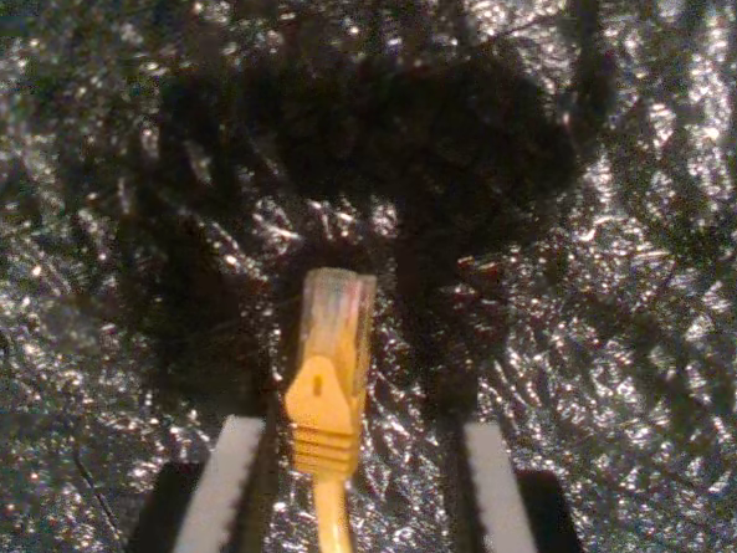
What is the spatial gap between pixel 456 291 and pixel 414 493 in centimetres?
4.8

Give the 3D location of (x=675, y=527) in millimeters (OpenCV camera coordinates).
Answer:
(69, 57, 173)

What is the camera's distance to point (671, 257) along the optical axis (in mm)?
139

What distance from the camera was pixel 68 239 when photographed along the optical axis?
0.125m

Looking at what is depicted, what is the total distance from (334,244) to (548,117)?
4.1cm

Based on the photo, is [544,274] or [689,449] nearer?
[544,274]

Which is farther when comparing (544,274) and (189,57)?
(544,274)

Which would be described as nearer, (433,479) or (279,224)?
(279,224)

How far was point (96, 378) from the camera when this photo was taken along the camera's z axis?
0.137 metres

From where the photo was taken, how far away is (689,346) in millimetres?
149

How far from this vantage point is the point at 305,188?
0.411ft

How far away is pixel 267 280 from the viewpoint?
13.2 centimetres

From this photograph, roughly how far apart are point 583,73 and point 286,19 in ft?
0.157

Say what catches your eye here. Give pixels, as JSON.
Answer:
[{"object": "clear plastic plug", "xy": [339, 305]}, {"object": "cable", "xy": [323, 400]}, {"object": "black mesh mat", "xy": [607, 288]}]

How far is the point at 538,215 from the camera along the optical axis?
0.132 meters

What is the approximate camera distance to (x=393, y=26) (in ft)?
0.378

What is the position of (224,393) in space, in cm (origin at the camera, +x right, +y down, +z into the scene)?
(-2.7, 2.2, 14.1)
